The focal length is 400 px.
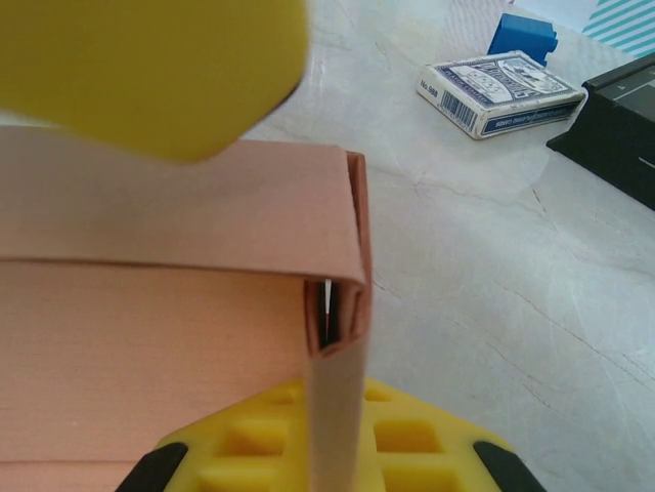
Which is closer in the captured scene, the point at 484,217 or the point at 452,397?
the point at 452,397

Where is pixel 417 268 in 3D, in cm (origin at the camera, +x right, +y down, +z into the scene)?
(4.2, 0.9, 17.9)

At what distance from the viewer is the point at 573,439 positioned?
13.6cm

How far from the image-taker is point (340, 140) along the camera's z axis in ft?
0.777

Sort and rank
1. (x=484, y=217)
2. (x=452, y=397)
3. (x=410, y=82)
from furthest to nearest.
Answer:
1. (x=410, y=82)
2. (x=484, y=217)
3. (x=452, y=397)

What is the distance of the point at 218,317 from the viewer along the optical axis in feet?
0.272

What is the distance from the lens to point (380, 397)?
0.077 metres

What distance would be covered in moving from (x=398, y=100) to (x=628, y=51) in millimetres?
292

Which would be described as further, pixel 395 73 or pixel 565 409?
pixel 395 73

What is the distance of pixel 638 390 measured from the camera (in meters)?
0.150

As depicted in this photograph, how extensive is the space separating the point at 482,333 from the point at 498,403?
2.8 centimetres

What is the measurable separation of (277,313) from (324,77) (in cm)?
24.5

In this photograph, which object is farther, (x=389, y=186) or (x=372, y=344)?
(x=389, y=186)

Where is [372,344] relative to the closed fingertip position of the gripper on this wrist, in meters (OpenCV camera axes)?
(0.017, 0.002, 0.060)

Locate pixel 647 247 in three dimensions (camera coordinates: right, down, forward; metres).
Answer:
(0.164, 0.000, 0.201)

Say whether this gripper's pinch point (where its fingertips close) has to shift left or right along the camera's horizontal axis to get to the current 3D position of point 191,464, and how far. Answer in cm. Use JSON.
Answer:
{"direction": "left", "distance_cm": 2.0}

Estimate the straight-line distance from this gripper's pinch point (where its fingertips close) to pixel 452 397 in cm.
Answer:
6.9

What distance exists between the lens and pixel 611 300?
177 millimetres

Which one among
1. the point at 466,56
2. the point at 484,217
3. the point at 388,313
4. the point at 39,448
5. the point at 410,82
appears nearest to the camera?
the point at 39,448

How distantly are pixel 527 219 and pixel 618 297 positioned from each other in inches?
2.12

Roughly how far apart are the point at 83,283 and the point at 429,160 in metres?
0.198

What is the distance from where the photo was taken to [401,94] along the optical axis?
28.0 cm

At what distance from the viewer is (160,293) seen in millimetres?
79

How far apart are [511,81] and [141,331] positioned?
27.6cm

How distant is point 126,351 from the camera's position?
8.8 centimetres

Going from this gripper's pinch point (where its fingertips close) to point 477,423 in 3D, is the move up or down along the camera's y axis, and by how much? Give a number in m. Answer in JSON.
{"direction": "down", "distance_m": 0.025}

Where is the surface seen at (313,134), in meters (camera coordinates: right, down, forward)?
(-0.005, -0.067, 0.239)
